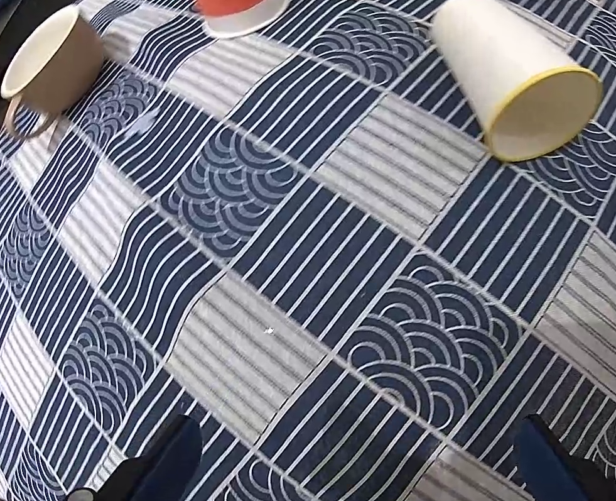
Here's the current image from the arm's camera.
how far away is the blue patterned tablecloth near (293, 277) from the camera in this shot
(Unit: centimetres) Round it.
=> About 21 centimetres from the camera.
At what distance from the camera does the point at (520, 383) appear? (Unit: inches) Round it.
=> Roughly 7 inches from the viewpoint.
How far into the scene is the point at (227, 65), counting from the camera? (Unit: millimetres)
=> The point at (227, 65) sits about 268 millimetres away.
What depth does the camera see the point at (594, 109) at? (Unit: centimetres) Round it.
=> It's roughly 17 centimetres from the lens.
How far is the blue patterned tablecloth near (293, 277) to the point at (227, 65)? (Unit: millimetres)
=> They're about 176 millimetres apart.
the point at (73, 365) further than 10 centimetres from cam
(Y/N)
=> Y
